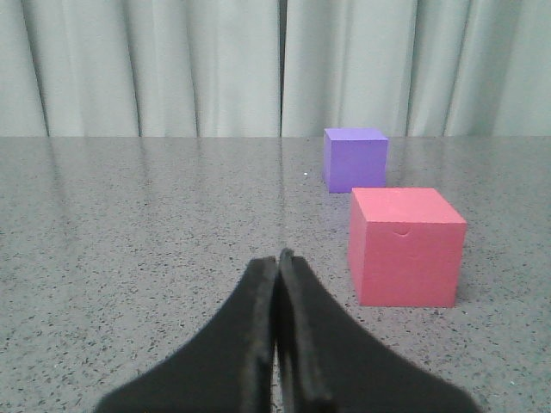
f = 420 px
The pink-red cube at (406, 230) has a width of 2.9 inches.
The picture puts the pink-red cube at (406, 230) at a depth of 9.9 inches.
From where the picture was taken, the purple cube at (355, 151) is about 17.6 inches away.
